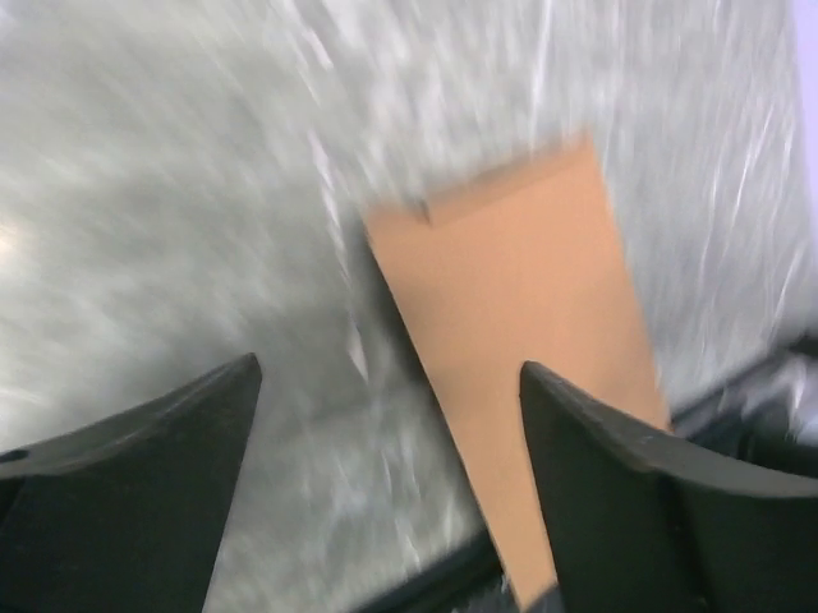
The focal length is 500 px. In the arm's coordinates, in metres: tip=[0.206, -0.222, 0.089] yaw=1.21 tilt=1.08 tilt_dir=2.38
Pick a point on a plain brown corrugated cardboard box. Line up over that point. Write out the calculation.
Plain brown corrugated cardboard box: at (506, 277)
Spot straight below the gripper: (284, 359)
Gap right in the image ≈ 0.094 m
Gap up in the image ≈ 0.039 m
Image right, in the arm's axes = (cos(yaw), sin(yaw)) = (cos(1.21), sin(1.21)) = (0.353, 0.936)
Image up, in the arm's axes = (-sin(yaw), cos(yaw)) = (-0.936, 0.353)
Move = gap right * image right + gap up * image up = 0.094 * (0.353, 0.936) + 0.039 * (-0.936, 0.353) = (-0.003, 0.102) m
Target = tip + move = (0.206, -0.222) + (-0.003, 0.102) = (0.203, -0.120) m
Length of the move = sqrt((-0.003)^2 + 0.102^2) = 0.102 m
Lined up before the move (within 0.02 m)? 0.102 >= 0.02, so no
